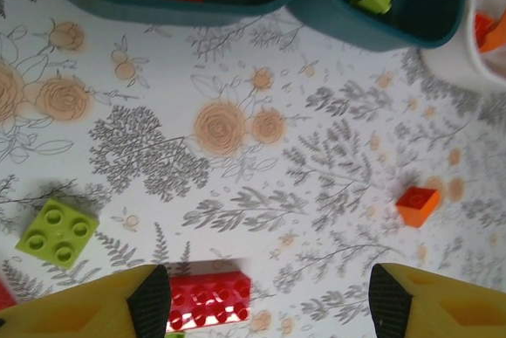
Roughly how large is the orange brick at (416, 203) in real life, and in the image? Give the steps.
Actual size ≈ 4.1 cm
Edge pixels: (404, 220), (429, 188)
Size in the image = √((429 - 404)² + (220 - 188)²) = 41 px
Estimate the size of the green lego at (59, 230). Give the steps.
Actual size ≈ 3.2 cm
Edge pixels: (42, 259), (73, 209)
Size in the image = √((73 - 42)² + (259 - 209)²) = 59 px
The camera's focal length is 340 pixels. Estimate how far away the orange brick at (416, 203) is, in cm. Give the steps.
Distance from the camera = focal length × actual size / size in the image = 340 × 4.1 / 41 = 34.0 cm
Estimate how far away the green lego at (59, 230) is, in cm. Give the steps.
Distance from the camera = focal length × actual size / size in the image = 340 × 3.2 / 59 = 18.4 cm
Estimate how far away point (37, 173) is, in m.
0.207
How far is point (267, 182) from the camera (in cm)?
28.1
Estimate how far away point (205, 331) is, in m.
0.258
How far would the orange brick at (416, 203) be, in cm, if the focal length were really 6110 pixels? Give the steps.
Distance from the camera = focal length × actual size / size in the image = 6110 × 4.1 / 41 = 611.0 cm
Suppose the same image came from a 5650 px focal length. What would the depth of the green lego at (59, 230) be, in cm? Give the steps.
Distance from the camera = focal length × actual size / size in the image = 5650 × 3.2 / 59 = 306.4 cm
